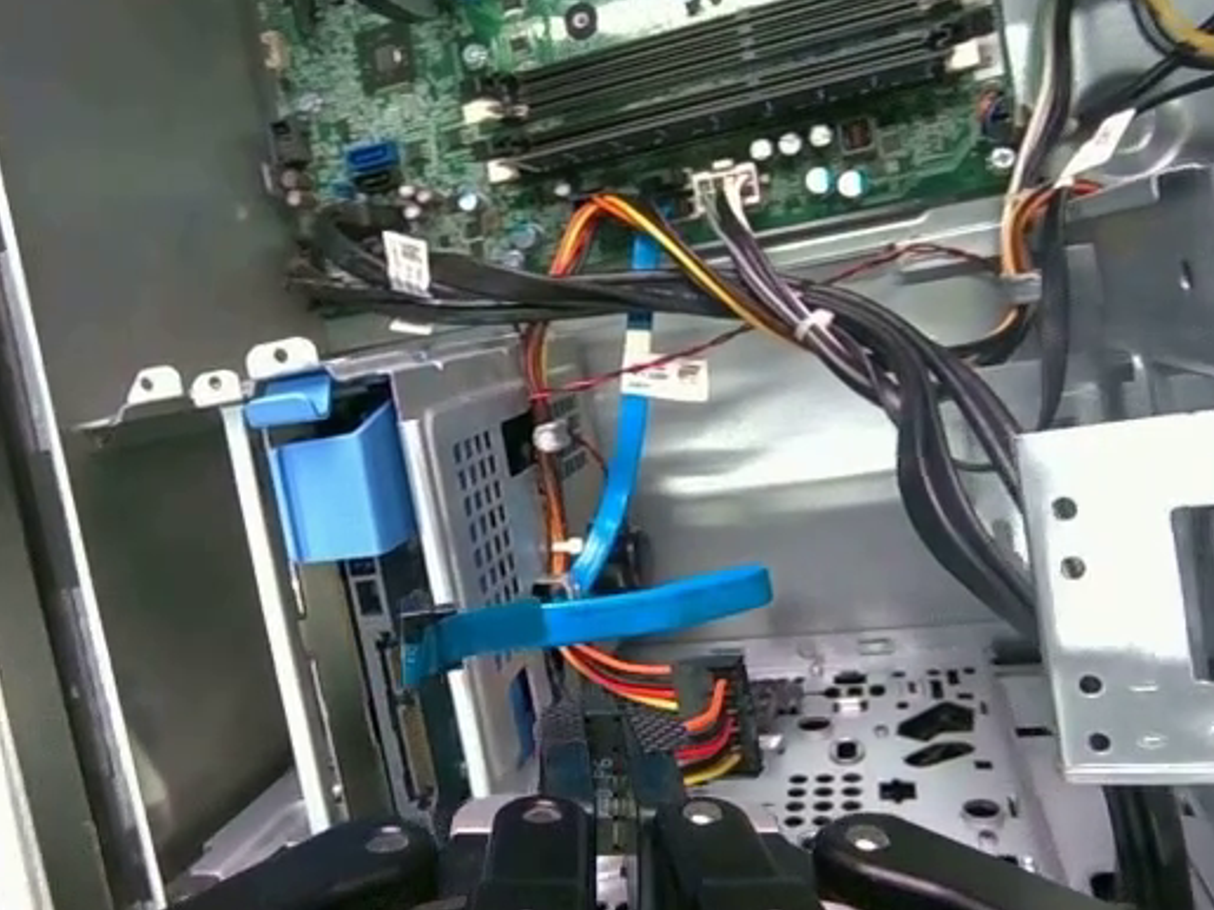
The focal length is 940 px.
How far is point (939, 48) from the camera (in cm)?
26.3
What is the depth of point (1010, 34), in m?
0.273
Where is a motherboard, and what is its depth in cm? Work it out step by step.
Location: (529, 15)
Endpoints: (262, 42), (1000, 42)
Apparent size = 1000 - 262 = 738 px
Actual size ≈ 24.6 cm
Depth = focal length × actual size / apparent size = 940 × 24.6 / 738 = 31.3 cm
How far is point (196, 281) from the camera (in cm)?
28.5
